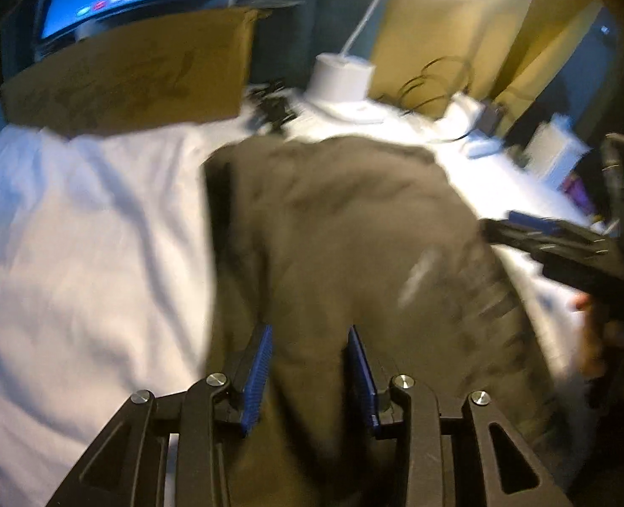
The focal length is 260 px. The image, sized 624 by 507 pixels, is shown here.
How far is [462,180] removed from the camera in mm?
277

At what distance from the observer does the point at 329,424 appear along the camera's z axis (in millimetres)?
86

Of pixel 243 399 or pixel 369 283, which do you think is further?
pixel 369 283

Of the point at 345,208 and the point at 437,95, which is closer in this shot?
the point at 345,208

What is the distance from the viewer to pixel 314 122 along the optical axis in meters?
0.291

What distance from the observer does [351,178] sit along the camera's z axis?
168 millimetres

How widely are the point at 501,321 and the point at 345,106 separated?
314 millimetres

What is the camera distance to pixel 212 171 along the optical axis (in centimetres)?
14.8

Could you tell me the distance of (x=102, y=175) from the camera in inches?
4.92

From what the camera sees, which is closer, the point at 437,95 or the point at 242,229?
the point at 242,229

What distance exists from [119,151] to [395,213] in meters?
0.197

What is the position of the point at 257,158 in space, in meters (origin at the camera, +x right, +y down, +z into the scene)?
(-0.035, -0.062, 0.157)

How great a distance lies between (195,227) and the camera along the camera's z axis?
124mm

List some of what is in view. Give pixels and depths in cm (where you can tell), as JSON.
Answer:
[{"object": "white cloth", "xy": [85, 240]}, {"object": "olive-brown small garment", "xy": [347, 240], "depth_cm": 13.9}]

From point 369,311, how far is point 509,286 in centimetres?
11.9

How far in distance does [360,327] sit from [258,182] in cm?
10.0

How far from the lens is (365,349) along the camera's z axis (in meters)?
0.093

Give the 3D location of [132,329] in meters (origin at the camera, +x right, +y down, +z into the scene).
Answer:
(-0.086, 0.035, 0.098)
